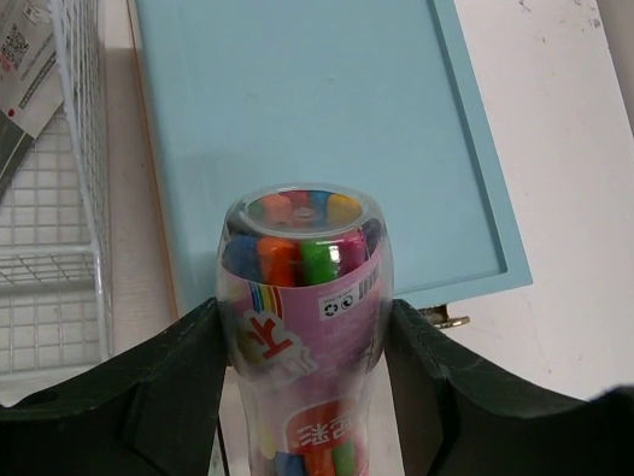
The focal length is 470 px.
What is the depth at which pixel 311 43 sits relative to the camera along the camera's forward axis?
22.4cm

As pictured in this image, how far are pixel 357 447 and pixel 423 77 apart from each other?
0.586ft

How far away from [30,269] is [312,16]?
0.226 meters

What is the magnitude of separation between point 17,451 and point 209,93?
0.174m

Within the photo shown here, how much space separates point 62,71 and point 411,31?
0.165 metres

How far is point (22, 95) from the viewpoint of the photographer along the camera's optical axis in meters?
0.293

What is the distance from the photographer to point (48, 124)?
321 millimetres

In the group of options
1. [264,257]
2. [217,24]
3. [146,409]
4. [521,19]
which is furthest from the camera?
[521,19]

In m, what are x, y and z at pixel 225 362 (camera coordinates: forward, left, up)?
(0.146, 0.028, -0.039)

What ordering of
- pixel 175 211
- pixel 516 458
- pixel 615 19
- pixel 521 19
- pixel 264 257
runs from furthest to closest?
pixel 615 19
pixel 521 19
pixel 175 211
pixel 264 257
pixel 516 458

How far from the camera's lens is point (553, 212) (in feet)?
1.437

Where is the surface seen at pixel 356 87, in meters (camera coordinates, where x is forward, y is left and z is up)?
(0.225, -0.019, 0.071)

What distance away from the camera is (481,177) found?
0.762ft

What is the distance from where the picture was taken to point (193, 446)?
0.353 ft

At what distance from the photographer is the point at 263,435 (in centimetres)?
14.3

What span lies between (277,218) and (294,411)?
0.055m

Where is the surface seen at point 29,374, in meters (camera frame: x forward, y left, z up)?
(0.279, 0.172, -0.082)

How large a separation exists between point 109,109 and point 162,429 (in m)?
0.301

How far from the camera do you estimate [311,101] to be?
216 mm

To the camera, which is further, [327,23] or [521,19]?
[521,19]

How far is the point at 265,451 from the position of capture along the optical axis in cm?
14.5

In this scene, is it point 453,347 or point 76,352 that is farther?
point 76,352

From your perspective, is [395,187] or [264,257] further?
[395,187]
